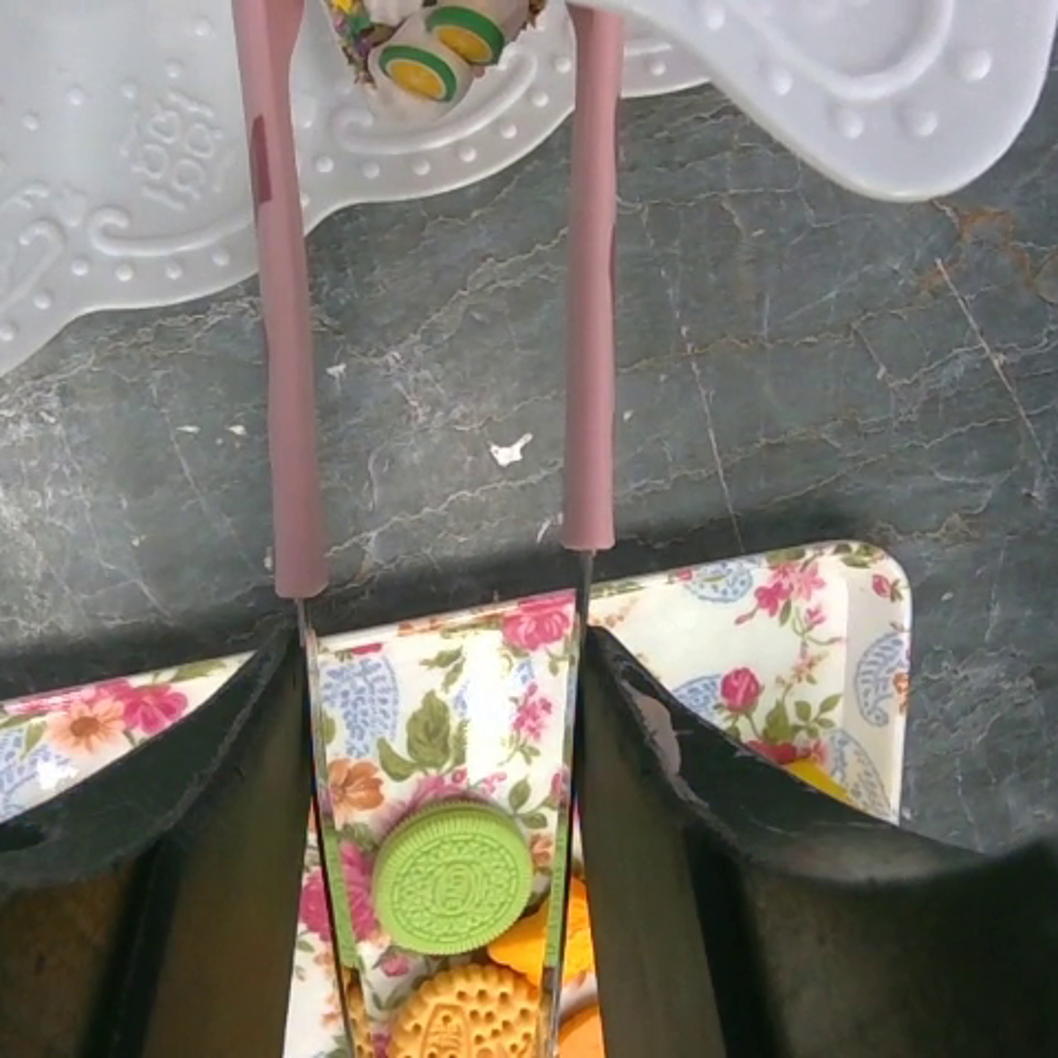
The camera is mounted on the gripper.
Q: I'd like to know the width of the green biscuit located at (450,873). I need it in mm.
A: roughly 44 mm
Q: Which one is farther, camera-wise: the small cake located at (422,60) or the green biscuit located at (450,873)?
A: the green biscuit
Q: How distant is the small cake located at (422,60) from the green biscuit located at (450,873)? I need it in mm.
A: roughly 194 mm
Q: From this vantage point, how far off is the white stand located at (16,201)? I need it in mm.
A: roughly 180 mm
